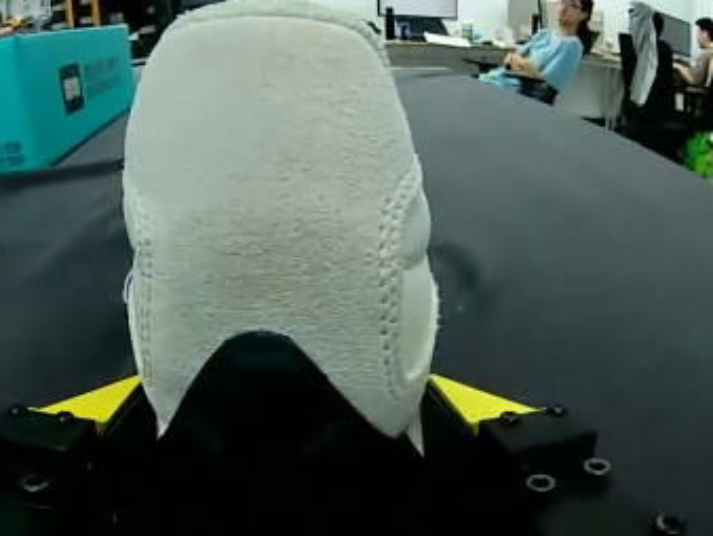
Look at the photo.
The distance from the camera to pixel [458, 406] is 9.5 centimeters.
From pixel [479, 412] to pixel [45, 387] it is 14.9 centimeters.
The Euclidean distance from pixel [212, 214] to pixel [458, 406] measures 6.6 centimeters.
